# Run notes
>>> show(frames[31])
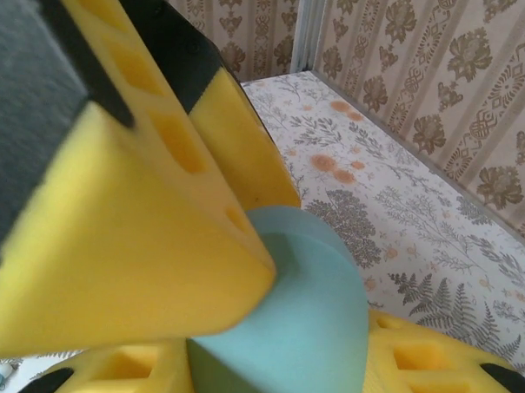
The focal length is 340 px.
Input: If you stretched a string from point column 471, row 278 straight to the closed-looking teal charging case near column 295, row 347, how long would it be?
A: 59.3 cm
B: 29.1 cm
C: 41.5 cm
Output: C
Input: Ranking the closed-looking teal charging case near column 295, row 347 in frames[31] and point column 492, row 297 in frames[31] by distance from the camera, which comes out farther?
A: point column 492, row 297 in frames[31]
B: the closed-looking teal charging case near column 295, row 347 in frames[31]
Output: A
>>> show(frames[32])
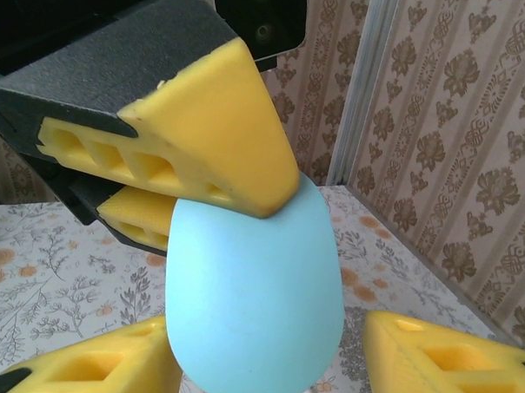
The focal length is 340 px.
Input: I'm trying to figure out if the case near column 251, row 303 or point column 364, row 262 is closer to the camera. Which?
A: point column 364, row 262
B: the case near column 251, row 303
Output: B
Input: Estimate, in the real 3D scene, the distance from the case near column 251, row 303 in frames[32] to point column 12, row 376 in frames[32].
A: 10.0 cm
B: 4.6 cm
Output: B
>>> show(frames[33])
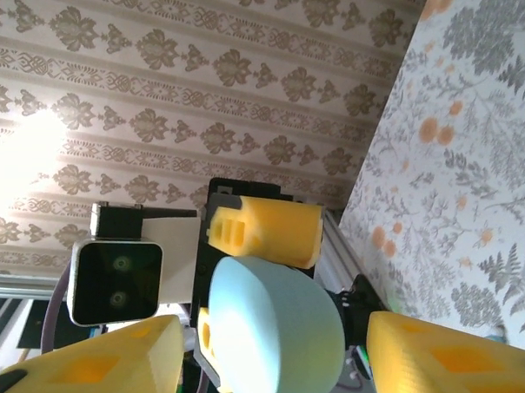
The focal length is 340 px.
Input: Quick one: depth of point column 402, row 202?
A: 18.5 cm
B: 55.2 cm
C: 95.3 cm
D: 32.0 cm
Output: B
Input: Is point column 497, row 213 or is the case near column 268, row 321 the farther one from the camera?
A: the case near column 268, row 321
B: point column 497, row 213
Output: B
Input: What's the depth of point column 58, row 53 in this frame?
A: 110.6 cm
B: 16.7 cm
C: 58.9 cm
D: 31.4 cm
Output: C
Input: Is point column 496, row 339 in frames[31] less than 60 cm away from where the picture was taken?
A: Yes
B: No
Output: A
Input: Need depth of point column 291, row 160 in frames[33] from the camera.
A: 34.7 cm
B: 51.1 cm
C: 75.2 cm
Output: C
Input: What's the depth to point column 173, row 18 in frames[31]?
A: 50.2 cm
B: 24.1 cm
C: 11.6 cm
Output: C
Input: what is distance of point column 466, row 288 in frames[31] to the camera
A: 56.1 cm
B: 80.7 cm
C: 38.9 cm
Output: C
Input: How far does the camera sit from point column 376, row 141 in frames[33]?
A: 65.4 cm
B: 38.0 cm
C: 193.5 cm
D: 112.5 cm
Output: A
